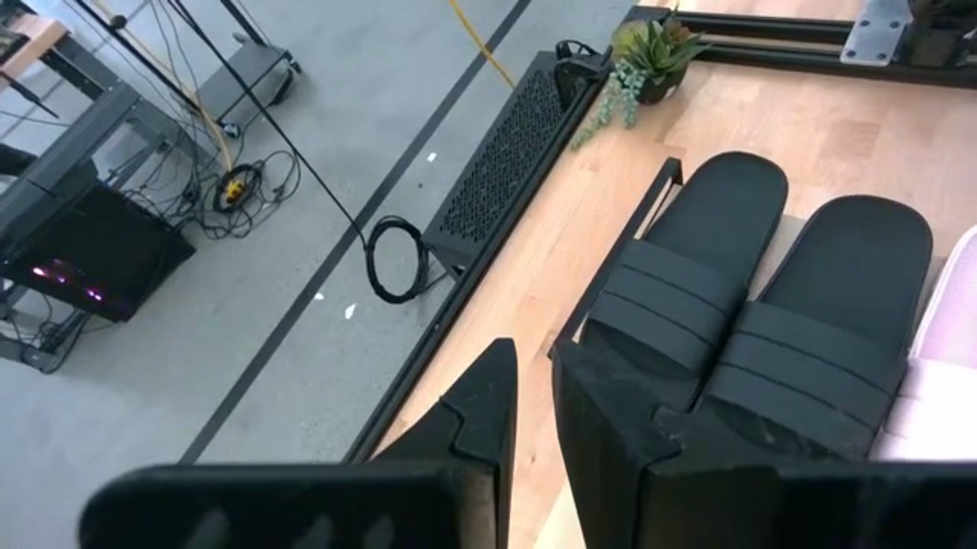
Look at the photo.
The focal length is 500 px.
### how far left or right do the fingers have to go to be in line with the black slide at [673, 296]
Report lengths in centimetres.
Looks like 10.9 cm to the right.

### How much does the wrist need to advance for the fingertips to be even with the black slide at [673, 296]? Report lengths in centimetres.
That'd be 20.7 cm.

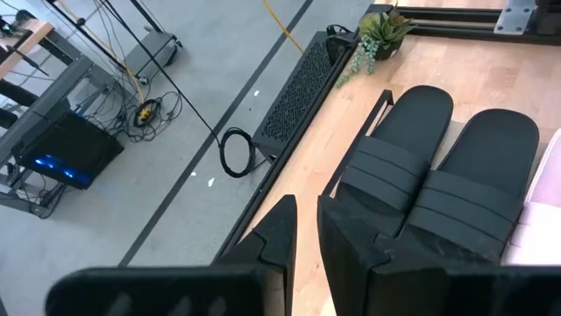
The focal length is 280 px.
### how far left or right do the fingers have to go to be in line with the black slide at [388, 167]
Report lengths in centimetres.
Looks like 11.3 cm to the right.

### How much does the wrist need to advance for the fingertips to be even with the black slide at [388, 167]? Report lengths in centimetres.
That'd be 21.2 cm.

